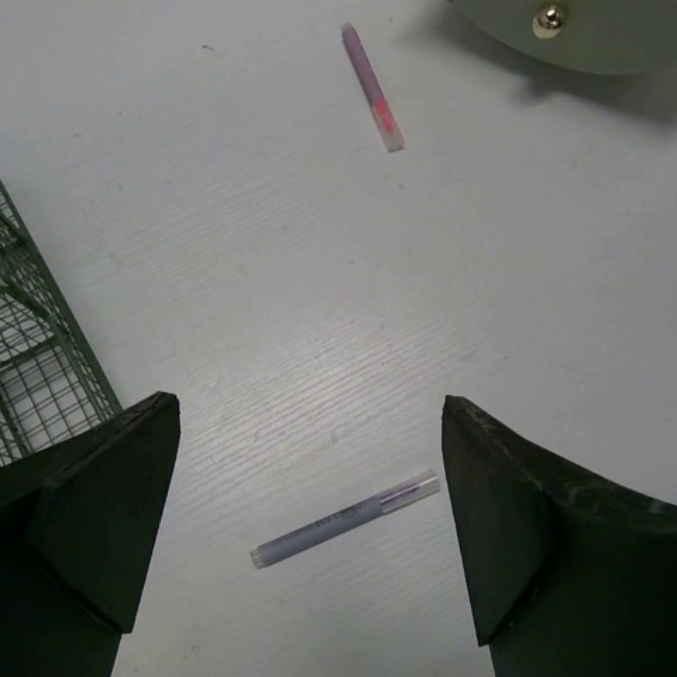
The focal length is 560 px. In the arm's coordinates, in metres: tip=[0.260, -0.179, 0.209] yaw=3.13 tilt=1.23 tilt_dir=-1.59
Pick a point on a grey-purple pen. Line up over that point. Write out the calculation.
Grey-purple pen: pixel (374, 95)
Where the gripper would land: (314, 482)
Error right in the picture ≈ 0.043 m
Error up in the picture ≈ 0.289 m
Picture right, in the arm's axes = (cos(yaw), sin(yaw)) = (cos(3.13), sin(3.13)) = (-1.000, 0.012)
Picture up, in the arm's axes = (-sin(yaw), cos(yaw)) = (-0.012, -1.000)
Move = error right * picture right + error up * picture up = 0.043 * (-1.000, 0.012) + 0.289 * (-0.012, -1.000) = (-0.046, -0.288) m
Target = tip + move = (0.260, -0.179) + (-0.046, -0.288) = (0.214, -0.467) m
Distance to move = sqrt((-0.046)^2 + (-0.288)^2) = 0.292 m
Lined up already (within 0.02 m)? 0.292 >= 0.02, so no
